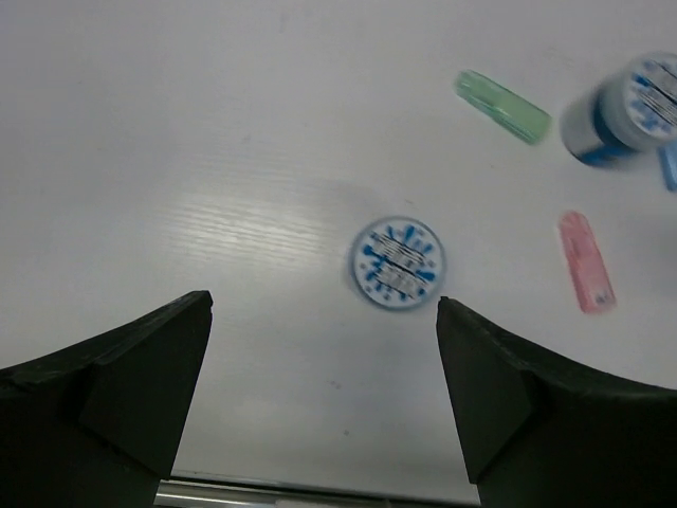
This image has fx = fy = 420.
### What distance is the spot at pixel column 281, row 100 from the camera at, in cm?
34.1cm.

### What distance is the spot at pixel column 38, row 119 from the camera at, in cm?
33.1cm.

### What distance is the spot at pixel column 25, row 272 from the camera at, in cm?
32.6cm.

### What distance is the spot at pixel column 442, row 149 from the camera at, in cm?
34.7cm.

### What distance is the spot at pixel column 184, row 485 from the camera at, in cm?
32.7cm.

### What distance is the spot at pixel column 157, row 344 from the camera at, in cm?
10.6cm.

